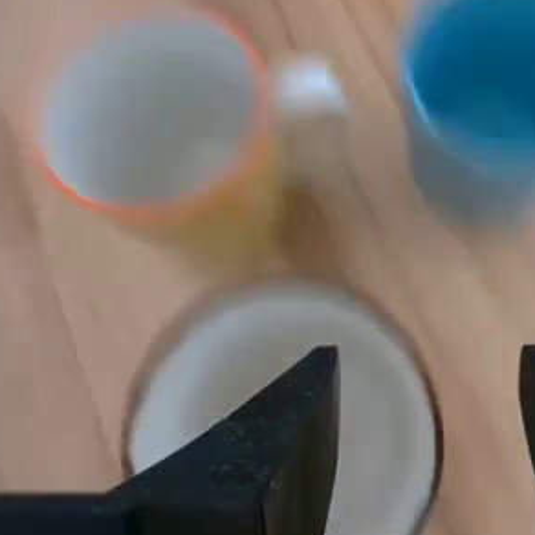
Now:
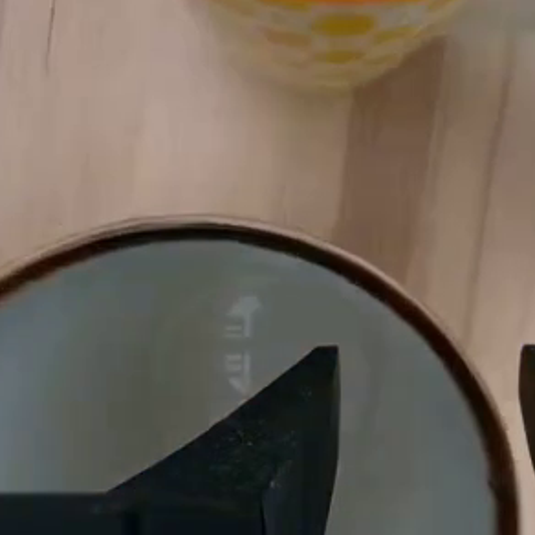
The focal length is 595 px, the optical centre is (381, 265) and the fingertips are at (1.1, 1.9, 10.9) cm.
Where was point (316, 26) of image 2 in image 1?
[221, 221]
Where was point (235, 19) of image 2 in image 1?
[182, 240]
